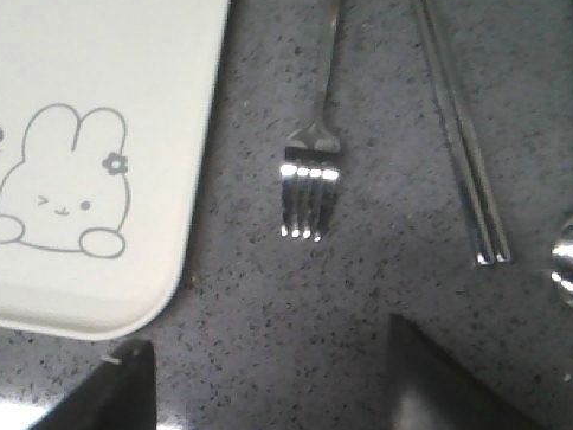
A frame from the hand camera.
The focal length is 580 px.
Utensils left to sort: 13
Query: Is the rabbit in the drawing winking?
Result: Yes, it is.
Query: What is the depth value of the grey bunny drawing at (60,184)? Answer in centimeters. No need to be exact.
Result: 26 centimetres
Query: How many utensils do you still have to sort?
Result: There are 13 utensils left to sort.
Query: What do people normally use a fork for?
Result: A fork is normally used to pick up food and bring it to the mouth.
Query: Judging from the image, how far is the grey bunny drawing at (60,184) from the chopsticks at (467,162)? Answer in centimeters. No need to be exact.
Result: 18 centimetres
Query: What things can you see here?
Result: I can see a pale tray with a bunny drawing, a fork, a pair of metal chopsticks and part of a shiny rounded metal utensil on a dark speckled surface.
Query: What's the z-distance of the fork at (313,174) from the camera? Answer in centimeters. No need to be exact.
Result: 26 centimetres
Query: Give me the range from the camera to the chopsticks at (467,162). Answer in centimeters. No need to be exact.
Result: 26 centimetres
